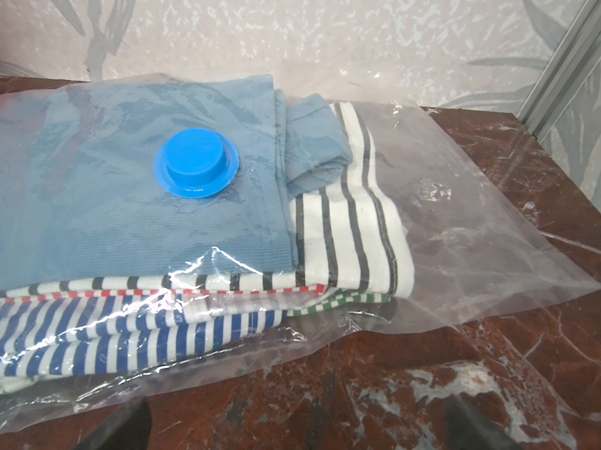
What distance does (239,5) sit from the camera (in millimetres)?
370

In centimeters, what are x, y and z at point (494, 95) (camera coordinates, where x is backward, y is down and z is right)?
(-43.0, -16.8, 27.1)

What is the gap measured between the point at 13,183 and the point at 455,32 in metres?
0.474

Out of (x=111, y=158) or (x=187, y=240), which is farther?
(x=111, y=158)

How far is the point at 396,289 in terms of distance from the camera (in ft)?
0.563

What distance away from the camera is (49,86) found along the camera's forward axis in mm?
377

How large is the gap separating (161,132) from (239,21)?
243mm

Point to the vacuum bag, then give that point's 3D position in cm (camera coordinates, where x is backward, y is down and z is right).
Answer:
(452, 231), at (-25.3, 0.6, 12.7)

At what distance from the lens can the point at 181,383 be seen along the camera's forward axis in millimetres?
154

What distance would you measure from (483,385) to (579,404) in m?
0.054

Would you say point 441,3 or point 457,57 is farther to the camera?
point 457,57

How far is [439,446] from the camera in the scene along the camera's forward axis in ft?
0.483

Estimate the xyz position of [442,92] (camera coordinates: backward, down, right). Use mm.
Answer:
(-433, -173, 200)

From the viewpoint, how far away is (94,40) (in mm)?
391

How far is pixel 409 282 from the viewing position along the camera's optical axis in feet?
0.568

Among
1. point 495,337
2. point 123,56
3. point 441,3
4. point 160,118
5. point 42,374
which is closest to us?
point 42,374

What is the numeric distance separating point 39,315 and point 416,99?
469 mm

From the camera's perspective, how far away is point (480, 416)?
80 mm

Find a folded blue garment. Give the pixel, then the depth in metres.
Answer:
(64, 194), 0.186 metres
